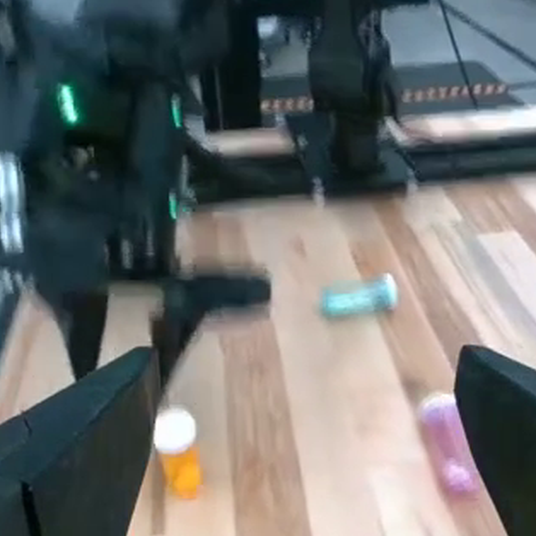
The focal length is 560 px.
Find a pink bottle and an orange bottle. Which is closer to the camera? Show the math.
Pink bottle: at (439, 412), depth ≈ 38.0 cm
Orange bottle: at (176, 427), depth ≈ 33.1 cm
Compare the depths: 33.1 < 38.0
Closer: orange bottle
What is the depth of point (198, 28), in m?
0.332
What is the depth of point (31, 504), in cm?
5.9
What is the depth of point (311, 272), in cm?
53.5
